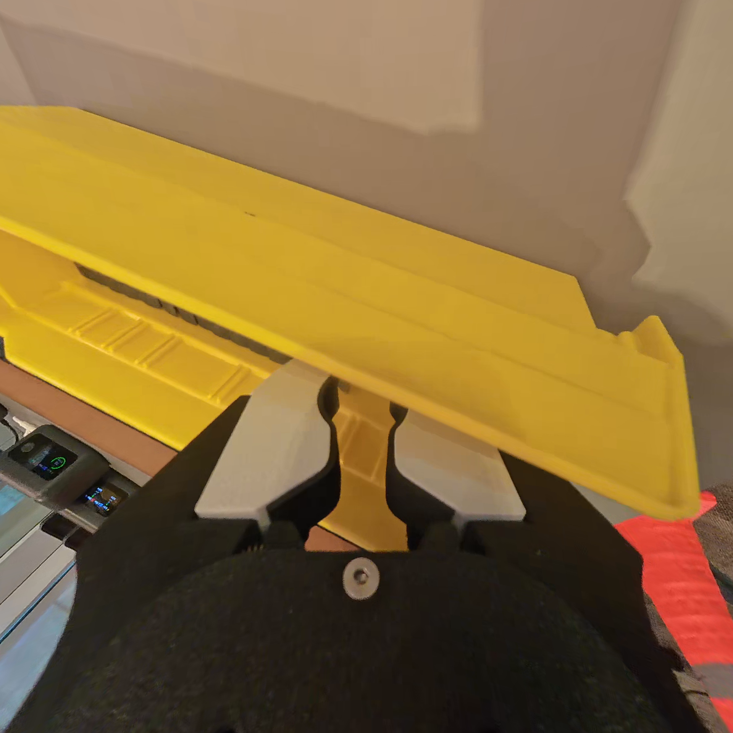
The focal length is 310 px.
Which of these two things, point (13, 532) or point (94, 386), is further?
point (13, 532)

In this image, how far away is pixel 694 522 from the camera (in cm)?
108.3

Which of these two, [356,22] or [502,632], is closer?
[502,632]

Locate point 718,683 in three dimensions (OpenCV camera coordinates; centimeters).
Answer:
(84.8, 76.5, 74.2)

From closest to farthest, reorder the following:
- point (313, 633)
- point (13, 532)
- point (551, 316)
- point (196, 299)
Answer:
point (313, 633) → point (196, 299) → point (551, 316) → point (13, 532)

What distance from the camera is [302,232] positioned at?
10.0cm

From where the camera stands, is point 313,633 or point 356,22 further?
point 356,22

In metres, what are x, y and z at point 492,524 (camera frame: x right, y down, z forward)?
(0.025, 0.031, 0.061)

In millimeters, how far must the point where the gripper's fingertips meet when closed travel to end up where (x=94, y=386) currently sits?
137

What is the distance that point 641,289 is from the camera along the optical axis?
0.12m

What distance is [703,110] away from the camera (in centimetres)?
8.5

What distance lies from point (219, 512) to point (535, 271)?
129 millimetres

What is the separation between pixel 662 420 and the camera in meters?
0.07

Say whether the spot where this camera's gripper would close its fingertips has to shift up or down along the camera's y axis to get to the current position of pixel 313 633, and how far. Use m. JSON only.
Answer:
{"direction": "down", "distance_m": 0.047}

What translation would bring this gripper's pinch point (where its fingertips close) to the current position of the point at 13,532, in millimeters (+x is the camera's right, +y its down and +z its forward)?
(-3230, 1532, 2672)

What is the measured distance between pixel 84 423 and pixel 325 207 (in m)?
0.38

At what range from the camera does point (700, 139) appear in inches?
3.49

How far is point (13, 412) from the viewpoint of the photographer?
0.40 meters

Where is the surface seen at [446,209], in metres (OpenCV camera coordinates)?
(0.033, -0.065, 0.127)

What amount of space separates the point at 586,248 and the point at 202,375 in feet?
0.61

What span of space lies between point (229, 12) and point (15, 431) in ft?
2.02

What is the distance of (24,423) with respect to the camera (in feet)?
1.28

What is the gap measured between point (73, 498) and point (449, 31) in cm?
48.0

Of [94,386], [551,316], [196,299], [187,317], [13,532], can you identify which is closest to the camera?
[196,299]

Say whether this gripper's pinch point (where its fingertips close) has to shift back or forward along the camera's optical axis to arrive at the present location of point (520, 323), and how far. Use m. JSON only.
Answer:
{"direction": "back", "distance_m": 0.060}

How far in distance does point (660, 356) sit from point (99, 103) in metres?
0.27

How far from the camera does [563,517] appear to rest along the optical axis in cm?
6.2
